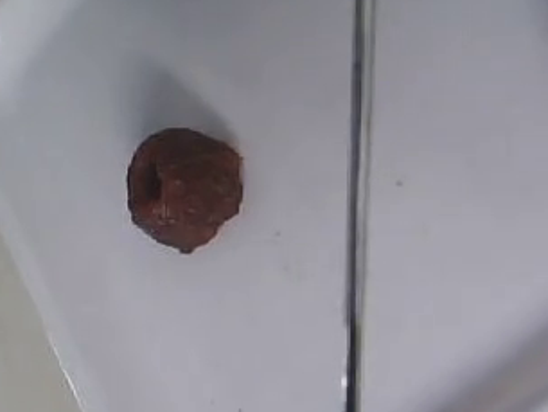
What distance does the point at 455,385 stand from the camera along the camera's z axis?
0.194 metres

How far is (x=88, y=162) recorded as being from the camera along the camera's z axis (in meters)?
0.264

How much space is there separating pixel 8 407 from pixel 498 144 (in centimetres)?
16.6

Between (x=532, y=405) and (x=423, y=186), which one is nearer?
(x=532, y=405)

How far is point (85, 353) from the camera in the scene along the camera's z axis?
253 millimetres

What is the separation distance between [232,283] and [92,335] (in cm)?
4.9

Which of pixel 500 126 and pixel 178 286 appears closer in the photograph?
pixel 500 126

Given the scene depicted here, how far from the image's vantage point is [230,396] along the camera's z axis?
226 mm

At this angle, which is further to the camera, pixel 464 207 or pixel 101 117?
pixel 101 117

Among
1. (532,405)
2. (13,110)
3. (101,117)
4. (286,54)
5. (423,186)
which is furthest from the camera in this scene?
(13,110)

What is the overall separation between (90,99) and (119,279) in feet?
0.179

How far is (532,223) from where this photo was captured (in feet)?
0.620

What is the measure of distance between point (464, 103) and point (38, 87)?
139 mm

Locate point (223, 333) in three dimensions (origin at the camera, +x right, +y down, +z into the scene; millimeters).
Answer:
(-13, 33, 230)

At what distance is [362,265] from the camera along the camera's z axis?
0.210 meters

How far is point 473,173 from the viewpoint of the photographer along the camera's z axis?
7.80 inches

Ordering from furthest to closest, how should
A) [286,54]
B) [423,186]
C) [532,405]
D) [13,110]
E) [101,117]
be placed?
[13,110] > [101,117] > [286,54] > [423,186] > [532,405]

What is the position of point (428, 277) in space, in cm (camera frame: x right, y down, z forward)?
(3.6, 1.7, 20.1)

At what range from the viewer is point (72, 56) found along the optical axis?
0.896ft

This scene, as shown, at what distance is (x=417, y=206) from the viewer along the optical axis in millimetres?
205

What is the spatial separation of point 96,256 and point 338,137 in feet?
0.273

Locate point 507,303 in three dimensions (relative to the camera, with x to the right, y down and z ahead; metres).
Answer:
(0.051, 0.021, 0.190)

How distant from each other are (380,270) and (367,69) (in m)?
0.049
